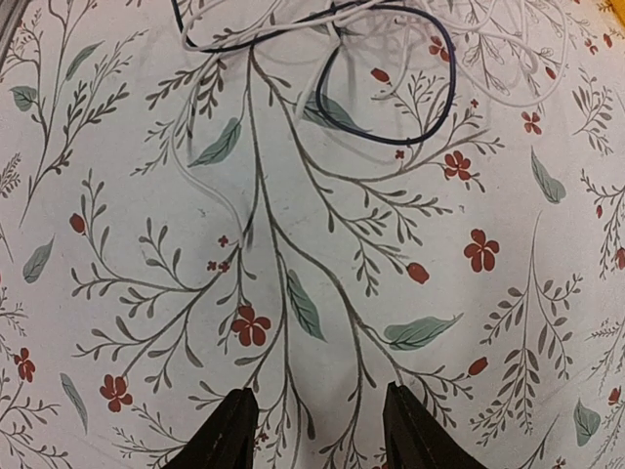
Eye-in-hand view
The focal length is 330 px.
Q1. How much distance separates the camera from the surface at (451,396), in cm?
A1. 11.8

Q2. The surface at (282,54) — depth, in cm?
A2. 13.0

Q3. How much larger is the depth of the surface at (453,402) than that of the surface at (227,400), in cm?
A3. 3.4

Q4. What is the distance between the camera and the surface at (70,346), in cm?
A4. 11.9

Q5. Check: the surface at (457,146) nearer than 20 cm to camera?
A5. Yes.

